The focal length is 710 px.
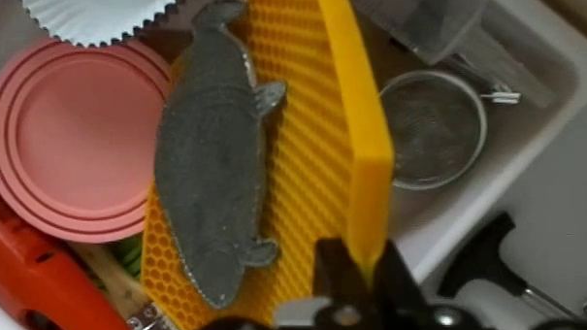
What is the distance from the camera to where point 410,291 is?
0.141 m

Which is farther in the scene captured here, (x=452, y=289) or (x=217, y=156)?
(x=452, y=289)

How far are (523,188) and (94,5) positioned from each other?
19.6 cm

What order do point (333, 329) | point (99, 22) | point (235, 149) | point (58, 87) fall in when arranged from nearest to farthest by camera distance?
point (333, 329), point (235, 149), point (99, 22), point (58, 87)

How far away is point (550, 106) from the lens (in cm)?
28.4

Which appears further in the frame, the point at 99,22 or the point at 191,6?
the point at 191,6

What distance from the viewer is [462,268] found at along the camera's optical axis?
322 mm

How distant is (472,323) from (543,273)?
21.5 centimetres

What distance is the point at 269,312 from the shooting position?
0.203 m

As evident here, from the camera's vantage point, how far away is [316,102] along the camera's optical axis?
0.610 ft

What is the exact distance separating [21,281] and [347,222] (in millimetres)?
193

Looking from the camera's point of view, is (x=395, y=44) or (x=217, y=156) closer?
(x=217, y=156)

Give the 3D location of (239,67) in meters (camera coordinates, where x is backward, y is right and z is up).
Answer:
(-0.224, -0.017, 0.030)

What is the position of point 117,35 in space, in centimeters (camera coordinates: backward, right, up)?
(-27.3, -6.8, 5.0)

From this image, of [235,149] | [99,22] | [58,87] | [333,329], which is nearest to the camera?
[333,329]

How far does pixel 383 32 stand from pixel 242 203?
11.2 centimetres

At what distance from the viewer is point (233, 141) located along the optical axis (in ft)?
0.716

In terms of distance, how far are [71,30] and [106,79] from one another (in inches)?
1.32

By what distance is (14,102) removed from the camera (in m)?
0.299

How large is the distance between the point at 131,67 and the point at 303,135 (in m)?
0.135

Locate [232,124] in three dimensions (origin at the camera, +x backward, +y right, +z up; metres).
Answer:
(-0.219, -0.019, 0.012)

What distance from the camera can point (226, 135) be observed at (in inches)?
8.68

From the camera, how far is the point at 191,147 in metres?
0.230
